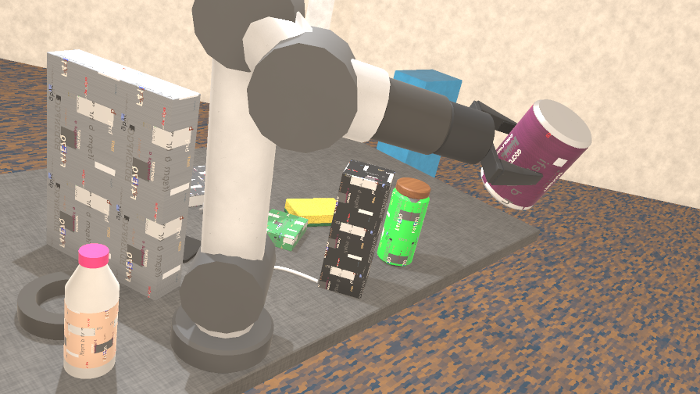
Distance of the spot at (337, 148) from camera < 100 cm?
Nope.

What's the depth to the box near (355, 227) (cm)? Tell me briefly.
Maybe 88.9 cm.

Next: the jar near (404, 221) or the bottle near (91, 315), which is closer to the camera? Answer in a sentence.
The bottle sits closer.

The spot at (44, 285) and the spot at (406, 293): which of them is farther from the lens? Answer in a sentence.
The spot at (406, 293) is the farther one.

Could you check if the can near (541, 151) is closer to the camera than 50 cm?
Nope.

Depth check: which is nearer the camera, the spot at (124, 339) or the spot at (334, 231)? Answer in a sentence.
It's the spot at (124, 339).

Less than 40 cm from the camera: is that where the spot at (190, 236) is?
Nope.

What is the depth value of the spot at (304, 224) (cm)? Answer in a sentence.
The depth is 107.0 cm.

